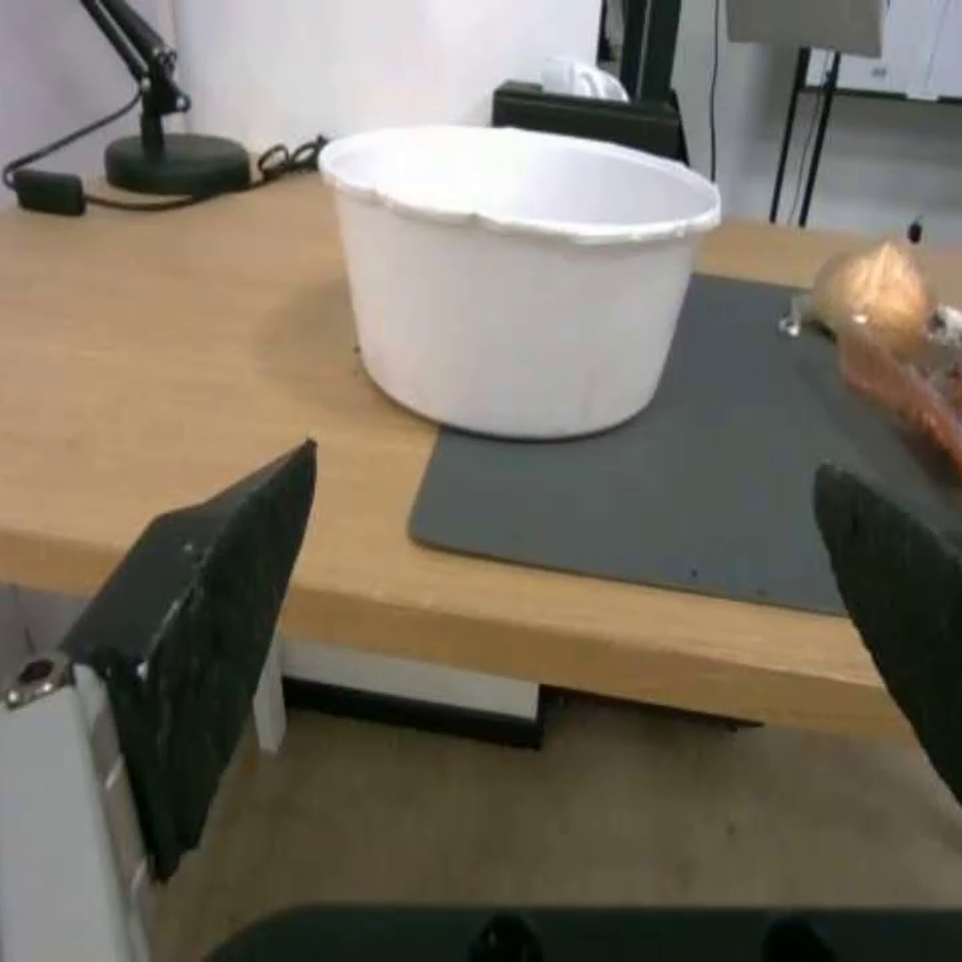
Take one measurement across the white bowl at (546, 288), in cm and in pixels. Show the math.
True size ~ 18.3 cm
Endpoints: (345, 258), (679, 308)
Size in the image = sqrt((679 - 345)**2 + (308 - 258)**2) = 338 px
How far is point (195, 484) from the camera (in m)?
0.307
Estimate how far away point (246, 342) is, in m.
0.423
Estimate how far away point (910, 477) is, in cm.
35.3
